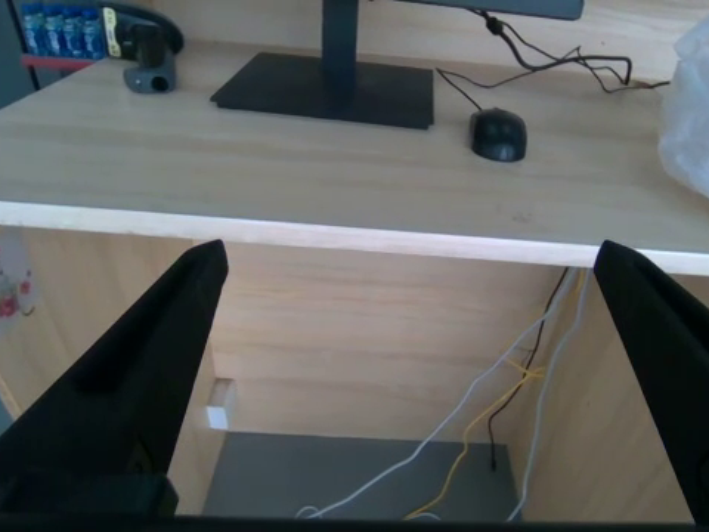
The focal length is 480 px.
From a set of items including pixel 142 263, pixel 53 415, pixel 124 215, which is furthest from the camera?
pixel 142 263

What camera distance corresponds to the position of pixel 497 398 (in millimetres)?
1103

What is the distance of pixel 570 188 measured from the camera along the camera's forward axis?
40.3cm

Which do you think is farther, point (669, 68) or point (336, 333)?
point (336, 333)

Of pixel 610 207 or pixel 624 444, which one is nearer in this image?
pixel 610 207

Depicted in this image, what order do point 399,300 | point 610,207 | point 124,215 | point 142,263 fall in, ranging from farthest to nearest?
1. point 399,300
2. point 142,263
3. point 610,207
4. point 124,215

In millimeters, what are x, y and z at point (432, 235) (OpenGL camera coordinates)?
(54, 20, -327)

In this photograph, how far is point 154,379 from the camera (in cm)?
8.8

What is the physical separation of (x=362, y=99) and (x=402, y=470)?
3.069ft

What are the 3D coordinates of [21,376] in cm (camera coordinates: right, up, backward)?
(-39.2, -13.0, -58.7)

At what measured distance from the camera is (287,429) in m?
1.257

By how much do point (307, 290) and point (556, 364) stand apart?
1.702 ft

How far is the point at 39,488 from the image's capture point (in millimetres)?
65

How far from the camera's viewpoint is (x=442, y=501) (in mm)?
1114

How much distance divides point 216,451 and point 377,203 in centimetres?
100.4

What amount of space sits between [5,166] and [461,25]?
59.2cm

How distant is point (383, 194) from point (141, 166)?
190 mm

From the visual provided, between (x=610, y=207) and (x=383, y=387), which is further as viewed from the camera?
(x=383, y=387)

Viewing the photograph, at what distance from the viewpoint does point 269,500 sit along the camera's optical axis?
1.123 m

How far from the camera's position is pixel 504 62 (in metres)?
0.727

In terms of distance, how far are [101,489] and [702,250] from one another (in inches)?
15.25

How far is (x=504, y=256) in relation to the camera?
0.332 m

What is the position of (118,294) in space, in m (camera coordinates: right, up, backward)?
(-0.315, -0.039, -0.666)
